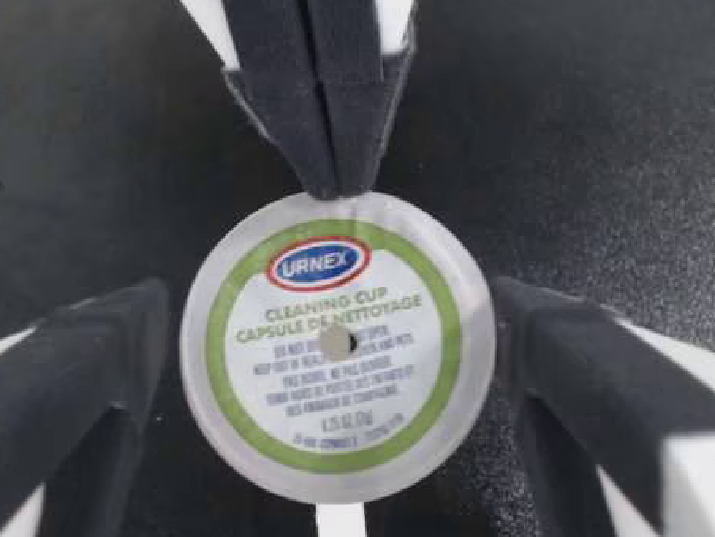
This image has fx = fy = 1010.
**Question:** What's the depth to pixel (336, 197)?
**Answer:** The camera is 15 centimeters from pixel (336, 197).

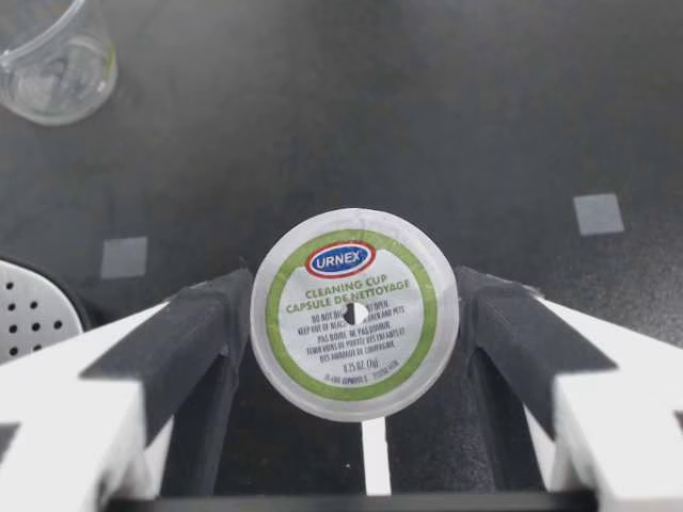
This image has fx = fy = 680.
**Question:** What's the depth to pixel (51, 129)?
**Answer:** The camera is 33 centimeters from pixel (51, 129).

